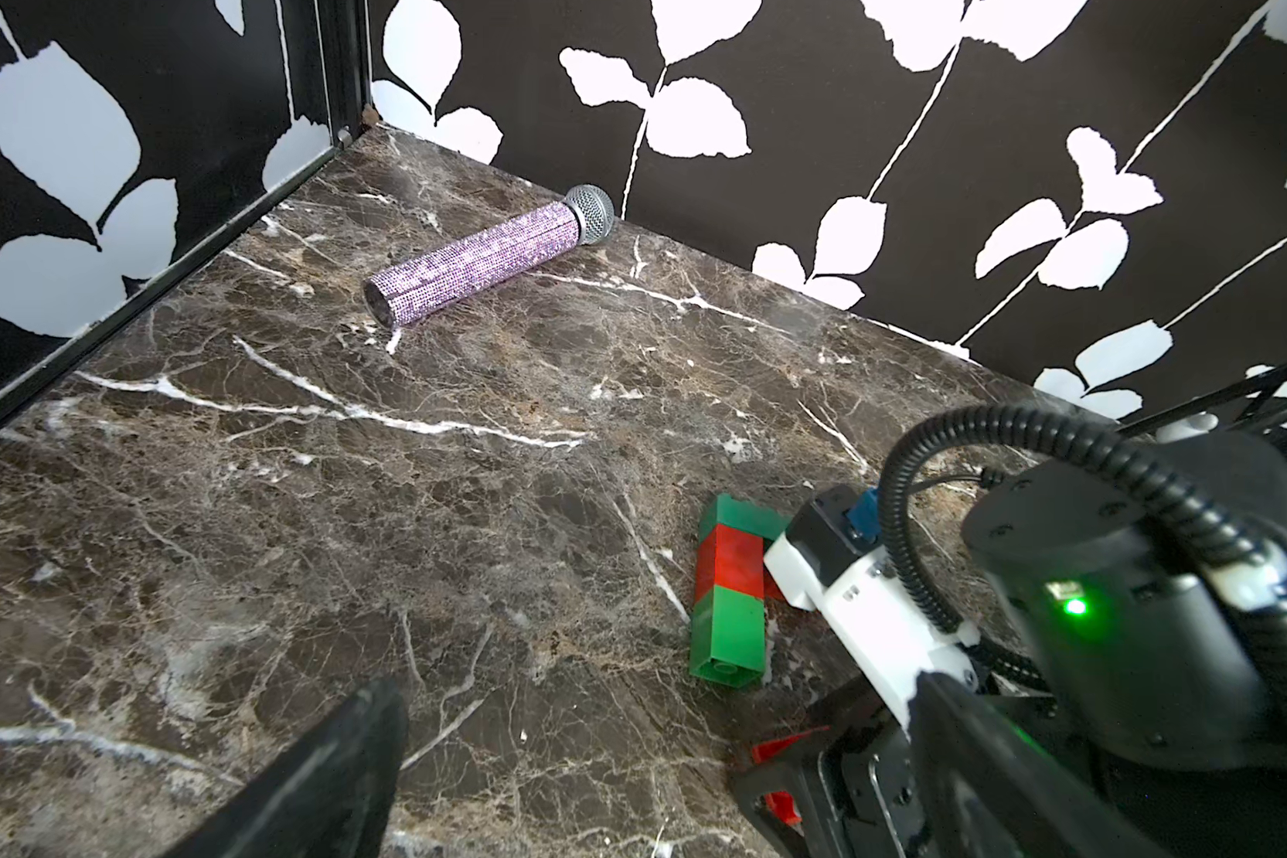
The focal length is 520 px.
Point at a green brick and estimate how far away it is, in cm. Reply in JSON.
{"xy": [726, 655], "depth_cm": 27.4}
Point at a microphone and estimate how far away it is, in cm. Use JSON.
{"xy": [438, 277], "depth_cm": 37.0}
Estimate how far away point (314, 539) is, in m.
0.273
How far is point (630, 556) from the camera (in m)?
0.326
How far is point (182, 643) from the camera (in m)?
0.230
